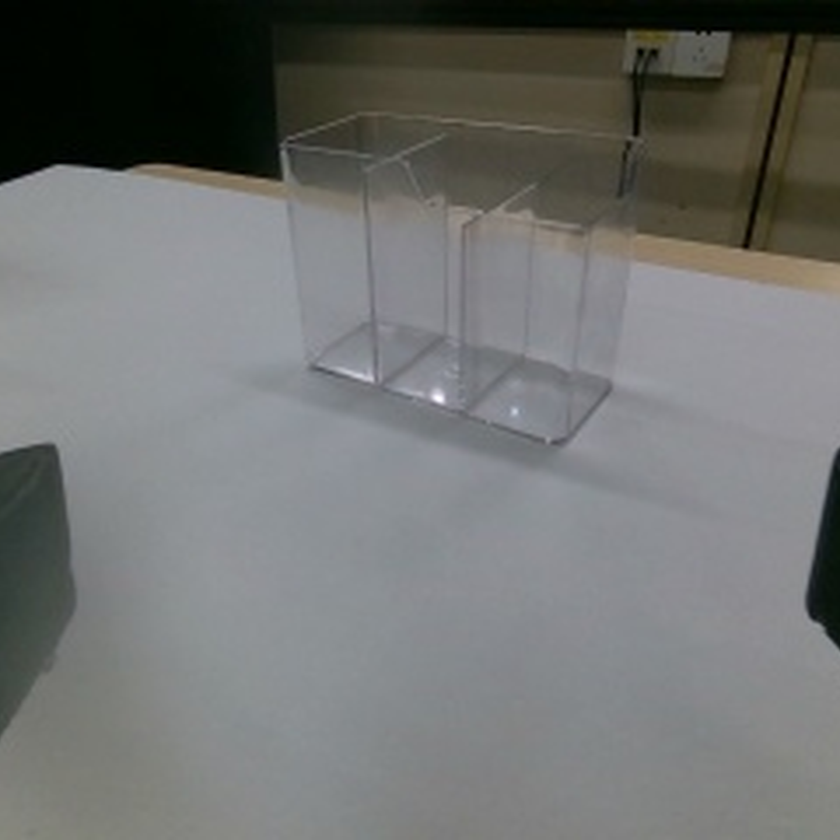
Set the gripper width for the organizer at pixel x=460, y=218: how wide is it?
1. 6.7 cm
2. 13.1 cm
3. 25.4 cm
2
